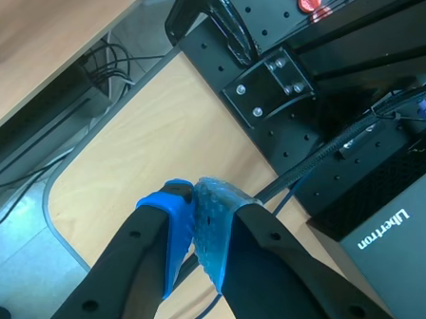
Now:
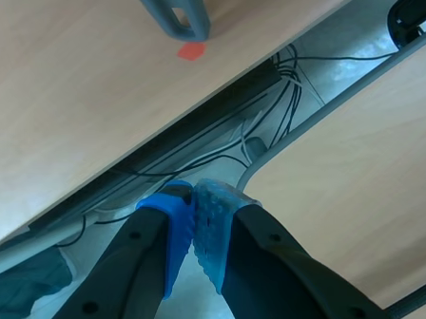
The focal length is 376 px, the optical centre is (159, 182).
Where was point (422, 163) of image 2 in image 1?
[184, 154]
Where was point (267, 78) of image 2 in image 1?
[79, 86]
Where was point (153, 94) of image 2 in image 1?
out of view
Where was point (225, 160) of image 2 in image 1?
hidden
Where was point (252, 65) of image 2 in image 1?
[40, 84]
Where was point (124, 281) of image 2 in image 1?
on the gripper
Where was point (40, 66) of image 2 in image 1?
out of view
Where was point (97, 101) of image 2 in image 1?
out of view
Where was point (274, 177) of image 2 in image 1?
[73, 181]
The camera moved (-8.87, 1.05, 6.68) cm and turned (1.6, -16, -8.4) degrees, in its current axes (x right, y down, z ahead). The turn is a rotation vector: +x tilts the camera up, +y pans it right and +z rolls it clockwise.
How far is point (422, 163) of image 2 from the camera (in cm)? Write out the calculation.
Match in image 1: (184, 154)
Lens distortion: small
With the camera's turn undone = (184, 154) rotated by (-1.6, 16, 8.4) degrees = (297, 175)
Shift in x = 297 - 422 = -125 px
Pixels from centre = 297 - 159 = 138 px
Depth = (focal length · move right - pixels from centre · move ahead) / shift = (376 · (-8.87) - 138 · 6.68) / (-125) = (-3335.12 - 921.84) / (-125) = -4256.96 / (-125) = 34.1 cm
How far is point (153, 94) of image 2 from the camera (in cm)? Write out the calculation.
Match in image 1: out of view, so can't triangulate
Depth ≈ 39.7 cm
